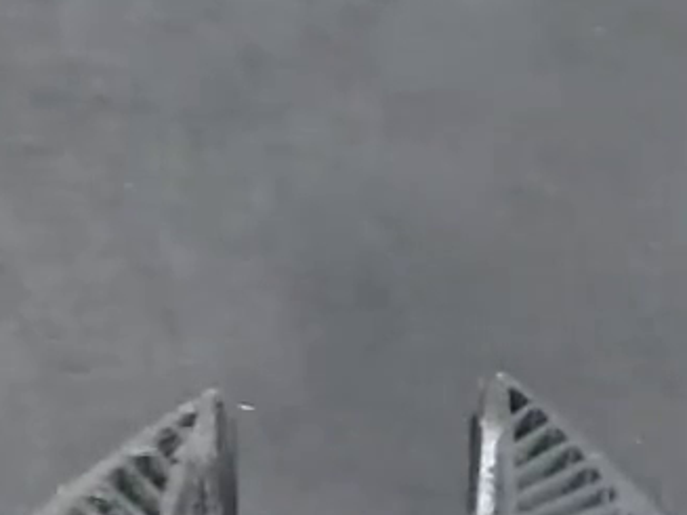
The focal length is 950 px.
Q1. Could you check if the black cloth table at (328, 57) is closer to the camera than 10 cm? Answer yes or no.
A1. no

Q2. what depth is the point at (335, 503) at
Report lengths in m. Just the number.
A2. 0.170

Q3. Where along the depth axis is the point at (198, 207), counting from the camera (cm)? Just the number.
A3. 17.6

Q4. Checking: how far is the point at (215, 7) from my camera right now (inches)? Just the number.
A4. 7.2

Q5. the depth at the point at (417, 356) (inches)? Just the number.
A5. 7.0

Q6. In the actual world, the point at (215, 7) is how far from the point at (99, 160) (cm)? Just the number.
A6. 3.7

